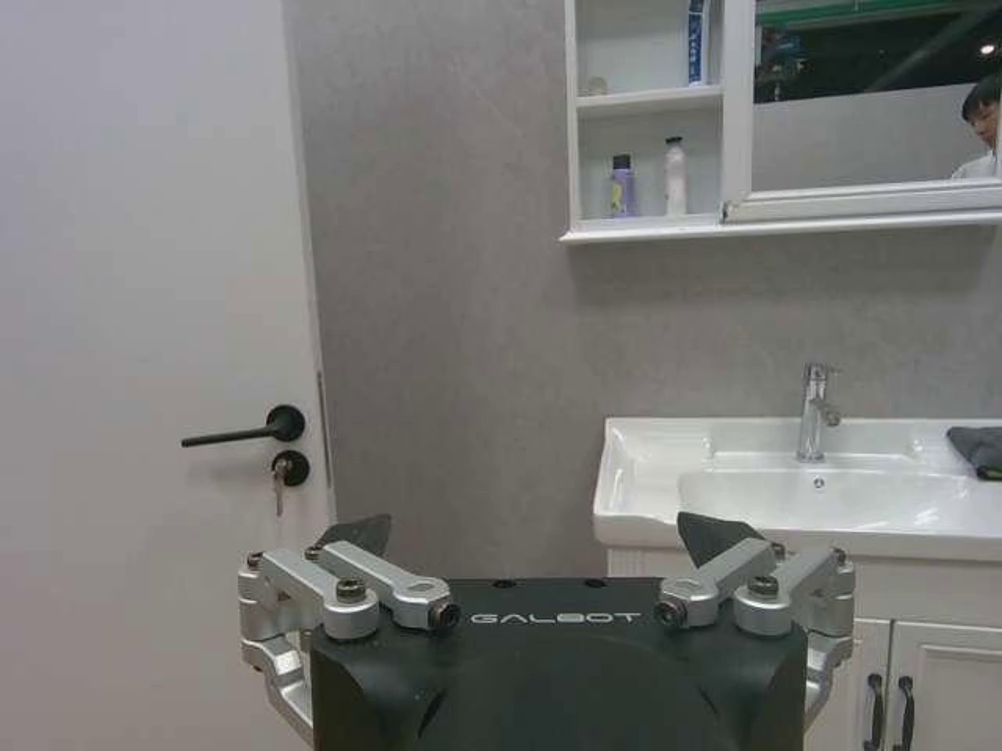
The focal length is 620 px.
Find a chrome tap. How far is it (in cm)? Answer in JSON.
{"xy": [819, 413], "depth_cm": 116.8}
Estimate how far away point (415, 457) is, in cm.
144.5
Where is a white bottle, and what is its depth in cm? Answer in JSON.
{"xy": [677, 191], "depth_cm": 116.6}
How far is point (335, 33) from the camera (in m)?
1.302
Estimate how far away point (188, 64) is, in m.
0.785
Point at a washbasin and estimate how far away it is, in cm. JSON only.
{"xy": [893, 493], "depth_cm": 112.3}
